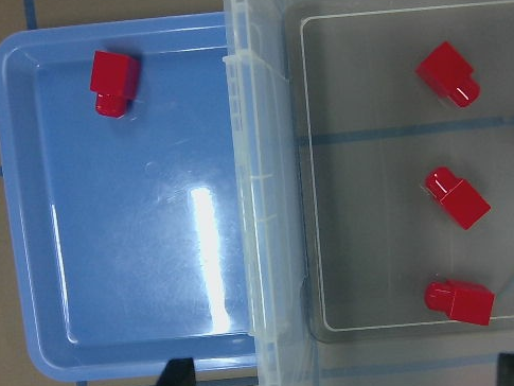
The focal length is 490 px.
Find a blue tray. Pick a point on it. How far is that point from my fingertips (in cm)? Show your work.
Where the fingertips would meet: at (343, 366), depth ≈ 16.0 cm
Blue tray: at (124, 204), depth ≈ 48.9 cm
Forward = object depth - fingertip depth = 48.9 - 16.0 = 32.9 cm
Right of the fingertips ≈ -19.2 cm
Down from the fingertips ≈ -4.3 cm
Distance = √(forward² + right² + down²) = √(32.9² + (-19.2)² + (-4.3)²) = 38.3 cm
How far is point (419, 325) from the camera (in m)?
0.492
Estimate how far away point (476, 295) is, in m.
0.454
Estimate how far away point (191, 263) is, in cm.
49.3
